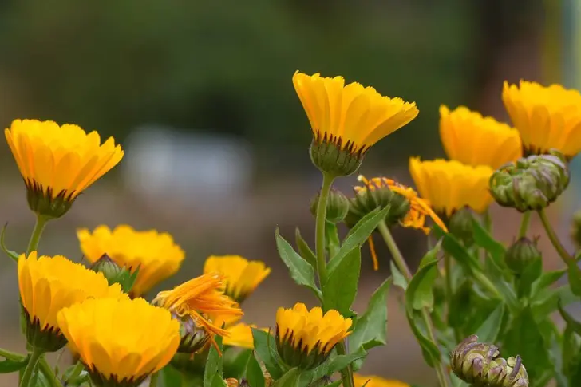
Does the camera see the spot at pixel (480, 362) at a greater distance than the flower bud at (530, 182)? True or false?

false

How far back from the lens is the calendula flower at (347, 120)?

0.535 m

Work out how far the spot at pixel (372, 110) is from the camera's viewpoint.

0.530 m

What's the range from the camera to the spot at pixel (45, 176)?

0.545 m

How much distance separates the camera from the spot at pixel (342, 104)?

0.534 m

